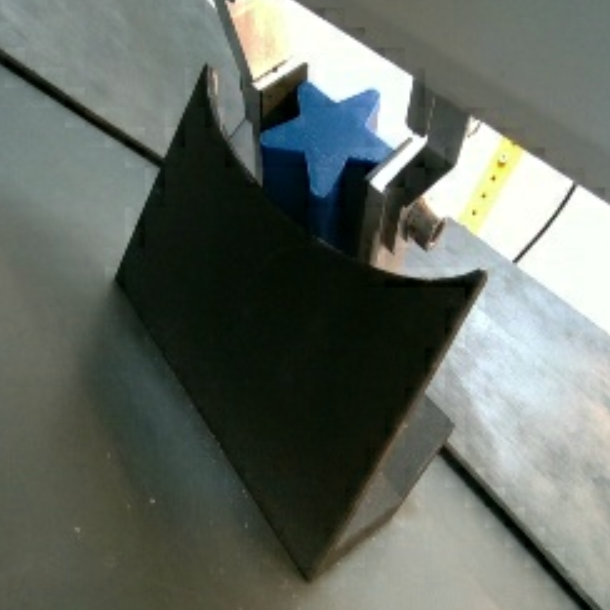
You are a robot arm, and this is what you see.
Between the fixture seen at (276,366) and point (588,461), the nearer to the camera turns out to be the fixture seen at (276,366).
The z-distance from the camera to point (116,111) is 383 mm.
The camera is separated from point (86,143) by 298 mm.
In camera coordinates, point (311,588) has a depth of 101 mm.
